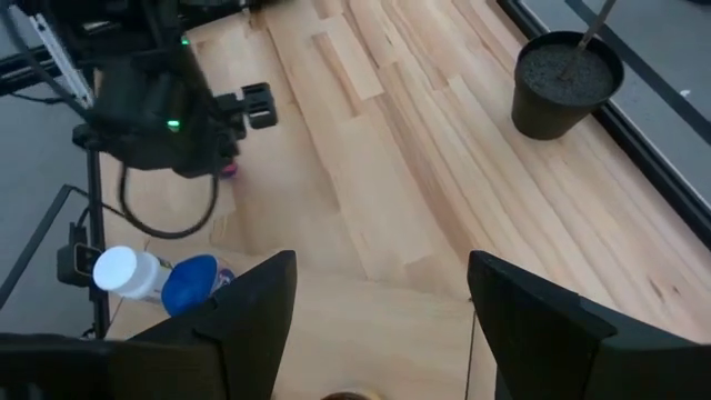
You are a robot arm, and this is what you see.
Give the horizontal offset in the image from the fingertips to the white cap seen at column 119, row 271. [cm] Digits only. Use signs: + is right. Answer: -23.4
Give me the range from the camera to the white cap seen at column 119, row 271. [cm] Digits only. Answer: 34.2
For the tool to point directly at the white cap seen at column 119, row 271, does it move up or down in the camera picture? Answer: down
